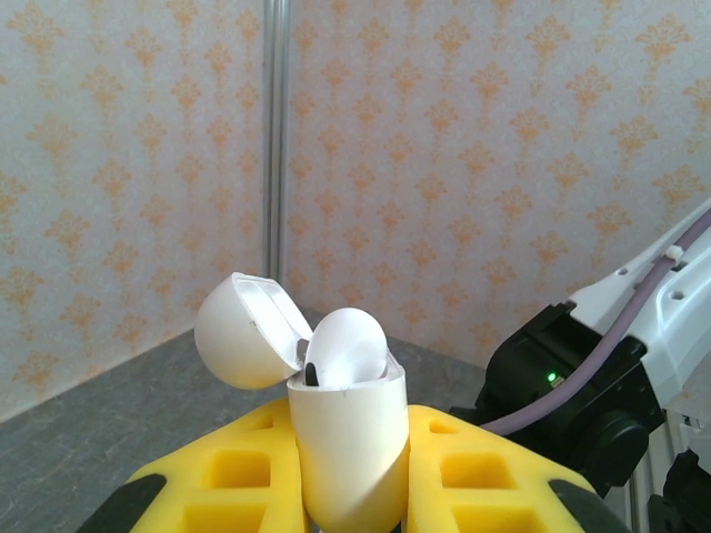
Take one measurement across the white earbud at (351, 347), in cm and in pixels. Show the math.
Real size ≈ 1.4 cm
Opposite edges: (308, 347), (387, 347)
Apparent size = 387 - 308 = 79 px
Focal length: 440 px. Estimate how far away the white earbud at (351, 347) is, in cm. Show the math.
Distance from the camera = focal length * real size / apparent size = 440 * 1.4 / 79 = 7.8 cm
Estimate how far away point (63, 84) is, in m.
0.552
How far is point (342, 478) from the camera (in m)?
0.069
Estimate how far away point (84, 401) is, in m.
0.599
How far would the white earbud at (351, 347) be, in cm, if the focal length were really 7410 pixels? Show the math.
Distance from the camera = focal length * real size / apparent size = 7410 * 1.4 / 79 = 131.3 cm
